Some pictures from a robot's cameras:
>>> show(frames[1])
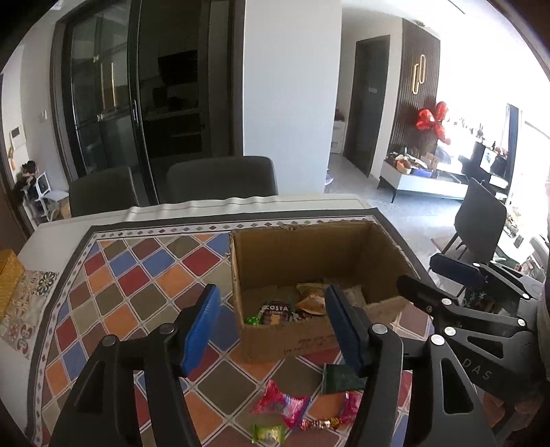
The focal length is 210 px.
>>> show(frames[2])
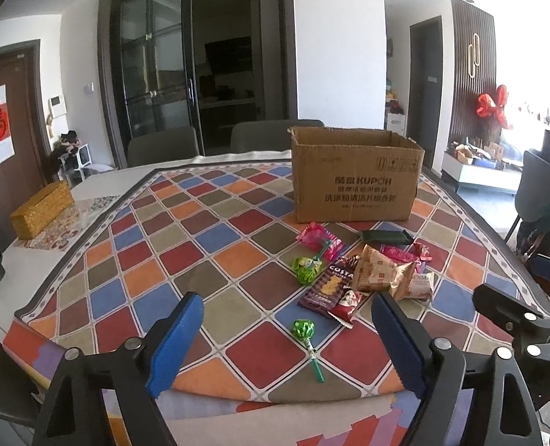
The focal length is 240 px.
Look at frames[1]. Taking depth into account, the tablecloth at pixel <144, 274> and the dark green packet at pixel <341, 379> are 432 mm apart.
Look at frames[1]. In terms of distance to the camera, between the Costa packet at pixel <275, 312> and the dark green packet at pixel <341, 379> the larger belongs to the Costa packet.
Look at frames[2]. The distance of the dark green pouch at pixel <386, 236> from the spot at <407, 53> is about 3761 mm.
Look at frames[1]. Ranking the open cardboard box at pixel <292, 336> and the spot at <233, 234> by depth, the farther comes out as the spot at <233, 234>.
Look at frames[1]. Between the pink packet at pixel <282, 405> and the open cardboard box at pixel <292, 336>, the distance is 110 mm.
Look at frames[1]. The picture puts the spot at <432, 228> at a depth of 1822 mm.
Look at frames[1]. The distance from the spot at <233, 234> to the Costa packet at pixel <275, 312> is 145 mm.
